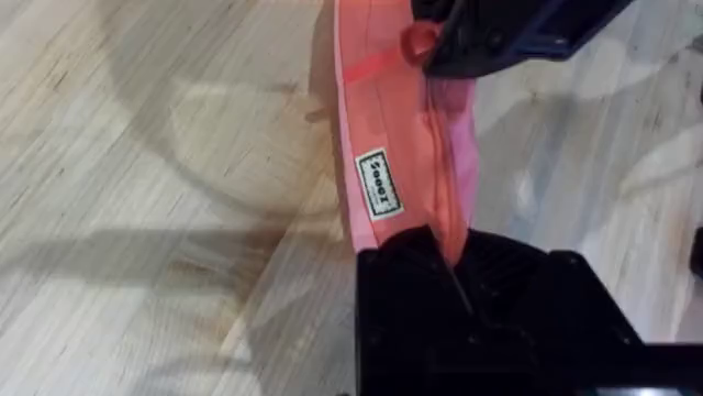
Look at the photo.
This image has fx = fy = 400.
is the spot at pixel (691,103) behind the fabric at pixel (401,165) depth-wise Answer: yes
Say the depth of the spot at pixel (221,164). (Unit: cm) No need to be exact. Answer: 24
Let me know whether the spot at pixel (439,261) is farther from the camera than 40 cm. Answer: no
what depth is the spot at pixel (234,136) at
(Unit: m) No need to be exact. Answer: 0.24
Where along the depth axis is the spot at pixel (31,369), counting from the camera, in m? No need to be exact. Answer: 0.19
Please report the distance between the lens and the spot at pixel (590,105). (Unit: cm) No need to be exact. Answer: 34
